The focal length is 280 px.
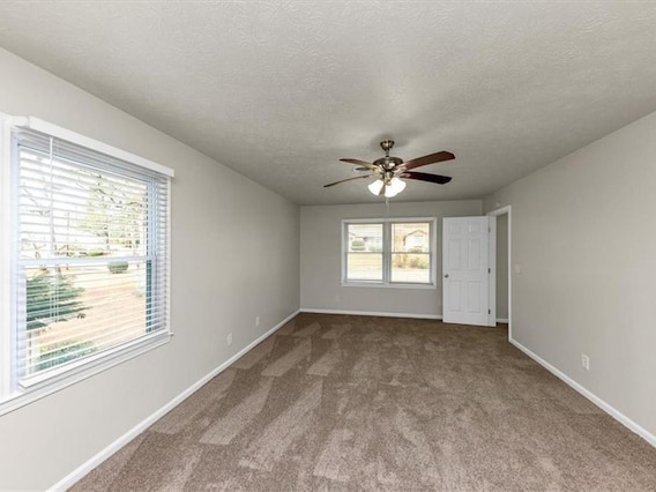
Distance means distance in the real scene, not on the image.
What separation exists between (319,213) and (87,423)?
4899 millimetres

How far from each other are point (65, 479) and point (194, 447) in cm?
68

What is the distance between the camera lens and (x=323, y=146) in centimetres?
270

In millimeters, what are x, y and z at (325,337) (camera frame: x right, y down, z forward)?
(-40, 1443, 4478)

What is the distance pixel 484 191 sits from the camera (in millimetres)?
4691

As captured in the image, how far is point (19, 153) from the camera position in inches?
60.0

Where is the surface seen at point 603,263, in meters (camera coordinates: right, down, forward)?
(2.46, 0.16, 2.49)

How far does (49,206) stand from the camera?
64.5 inches

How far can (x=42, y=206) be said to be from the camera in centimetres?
161

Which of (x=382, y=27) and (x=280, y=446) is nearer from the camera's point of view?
(x=382, y=27)

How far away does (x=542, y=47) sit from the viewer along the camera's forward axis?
1.36 meters

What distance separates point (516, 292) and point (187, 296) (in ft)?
13.9

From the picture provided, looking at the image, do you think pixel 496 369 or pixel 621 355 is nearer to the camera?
pixel 621 355

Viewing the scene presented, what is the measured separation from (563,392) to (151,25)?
13.6ft

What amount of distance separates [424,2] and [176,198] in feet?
7.71

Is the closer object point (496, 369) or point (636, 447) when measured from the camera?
point (636, 447)

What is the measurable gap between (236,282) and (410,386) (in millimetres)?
2353

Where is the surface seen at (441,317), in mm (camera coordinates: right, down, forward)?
(2242, 1397, 5555)

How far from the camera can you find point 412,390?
111 inches

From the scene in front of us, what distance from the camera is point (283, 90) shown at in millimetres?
1772

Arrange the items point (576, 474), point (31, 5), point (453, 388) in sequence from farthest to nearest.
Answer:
point (453, 388), point (576, 474), point (31, 5)

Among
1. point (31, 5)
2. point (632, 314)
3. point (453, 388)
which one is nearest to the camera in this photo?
point (31, 5)

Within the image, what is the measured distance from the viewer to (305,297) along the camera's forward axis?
20.5 ft
